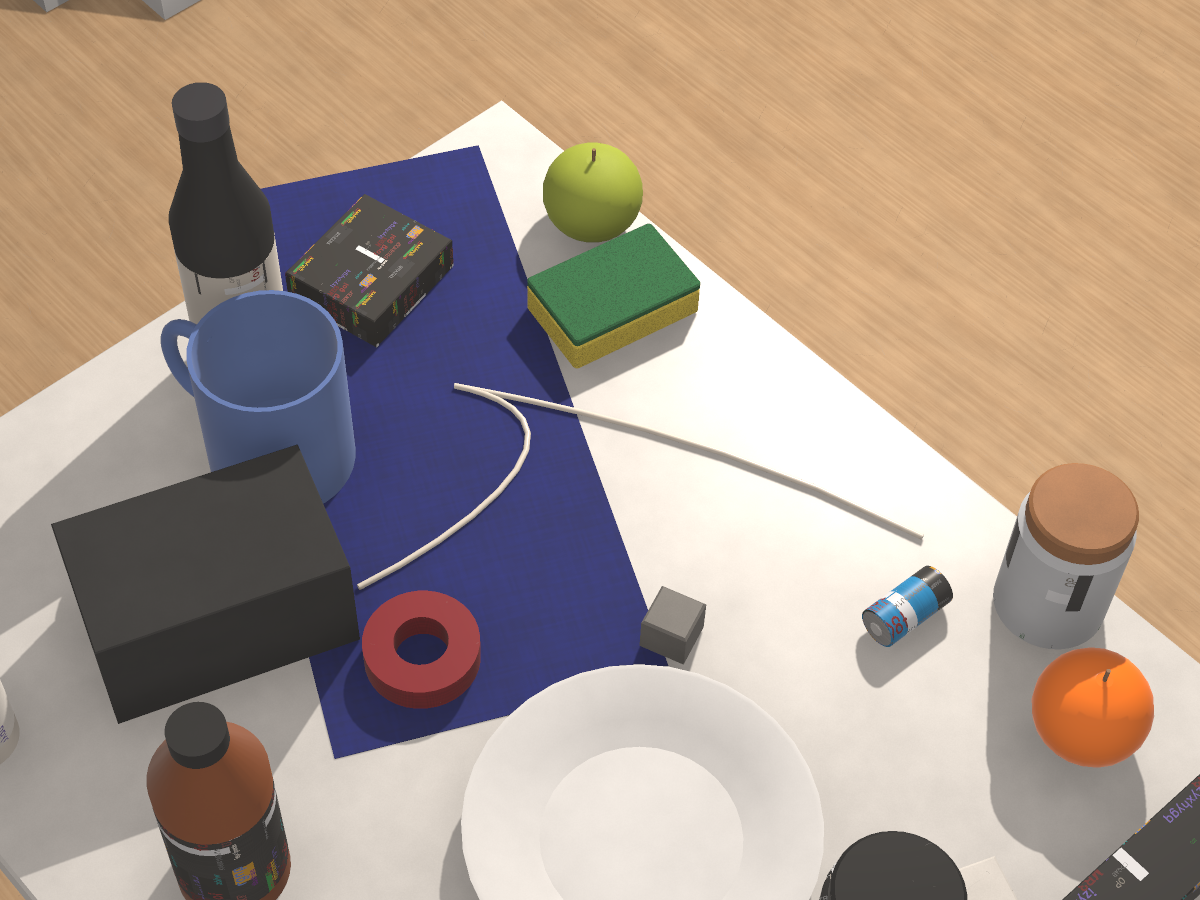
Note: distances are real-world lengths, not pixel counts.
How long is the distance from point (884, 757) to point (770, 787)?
0.074 meters

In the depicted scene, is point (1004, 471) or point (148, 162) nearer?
point (1004, 471)

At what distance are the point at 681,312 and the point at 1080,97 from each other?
3.925 feet

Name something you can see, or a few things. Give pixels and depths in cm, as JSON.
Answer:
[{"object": "mug", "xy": [268, 371], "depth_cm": 131.0}, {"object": "box", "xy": [209, 582], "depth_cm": 116.3}]

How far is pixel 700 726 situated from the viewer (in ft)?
3.923

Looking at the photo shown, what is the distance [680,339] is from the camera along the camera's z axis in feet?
4.512

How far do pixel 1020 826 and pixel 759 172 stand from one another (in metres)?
1.271

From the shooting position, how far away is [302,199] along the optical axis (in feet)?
4.719

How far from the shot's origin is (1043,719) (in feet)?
3.851

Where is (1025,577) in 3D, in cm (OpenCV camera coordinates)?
(24.2, 7.3, 119.9)

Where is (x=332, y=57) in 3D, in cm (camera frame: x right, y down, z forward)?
(-30.8, -45.2, 242.6)

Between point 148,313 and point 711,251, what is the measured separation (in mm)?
600

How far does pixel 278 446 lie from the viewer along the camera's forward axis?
122.8 cm

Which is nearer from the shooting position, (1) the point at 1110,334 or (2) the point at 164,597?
(2) the point at 164,597

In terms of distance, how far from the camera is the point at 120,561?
1170 mm

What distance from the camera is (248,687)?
1.217 metres

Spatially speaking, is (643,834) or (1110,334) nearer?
(643,834)

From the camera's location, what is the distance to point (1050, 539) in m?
1.164
